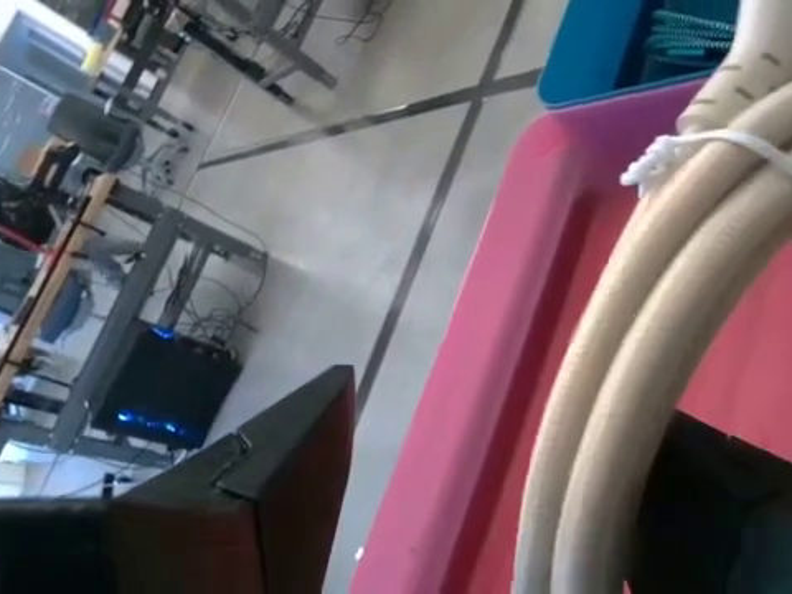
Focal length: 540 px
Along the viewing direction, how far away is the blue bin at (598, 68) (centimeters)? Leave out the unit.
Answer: 27.7
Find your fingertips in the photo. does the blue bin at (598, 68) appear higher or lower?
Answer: higher
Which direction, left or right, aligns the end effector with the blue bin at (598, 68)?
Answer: right
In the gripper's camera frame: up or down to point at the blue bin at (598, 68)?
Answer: up
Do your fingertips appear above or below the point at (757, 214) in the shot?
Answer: below
